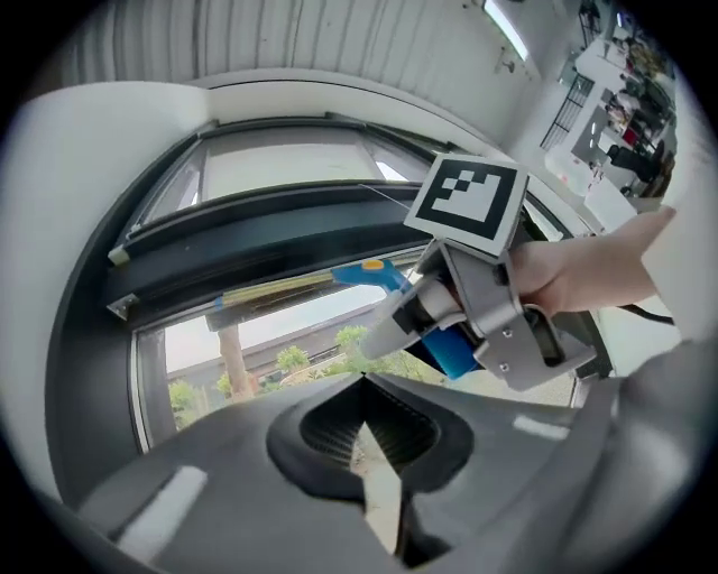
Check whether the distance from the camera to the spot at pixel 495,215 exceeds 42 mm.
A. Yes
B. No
A
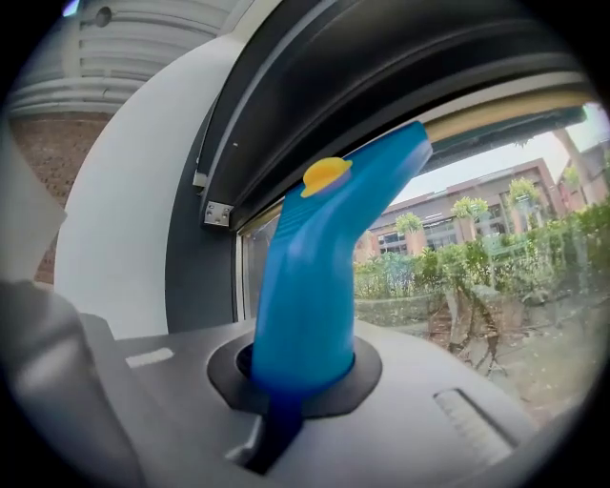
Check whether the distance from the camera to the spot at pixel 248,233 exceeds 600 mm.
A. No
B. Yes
A
